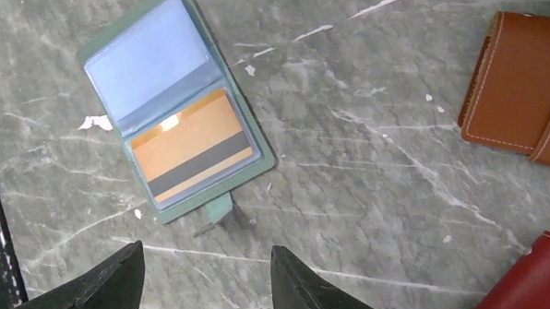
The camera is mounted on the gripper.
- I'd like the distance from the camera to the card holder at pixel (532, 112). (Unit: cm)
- approx. 22.8 cm
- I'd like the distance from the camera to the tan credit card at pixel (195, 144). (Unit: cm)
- approx. 29.9 cm
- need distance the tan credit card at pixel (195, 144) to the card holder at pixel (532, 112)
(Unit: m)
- approx. 0.210 m
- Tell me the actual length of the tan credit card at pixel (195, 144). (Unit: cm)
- approx. 8.5 cm
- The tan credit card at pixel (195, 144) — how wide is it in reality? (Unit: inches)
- approx. 2.1 in
